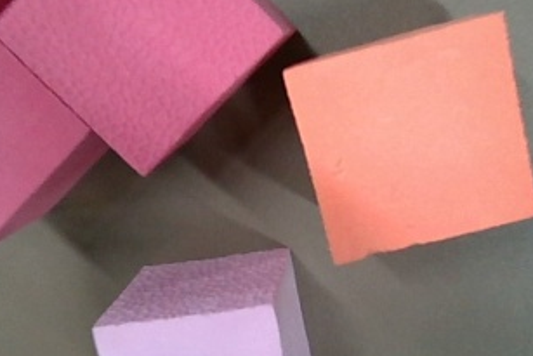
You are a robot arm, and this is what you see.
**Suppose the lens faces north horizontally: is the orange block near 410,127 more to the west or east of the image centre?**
East

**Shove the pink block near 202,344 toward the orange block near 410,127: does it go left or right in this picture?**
Right

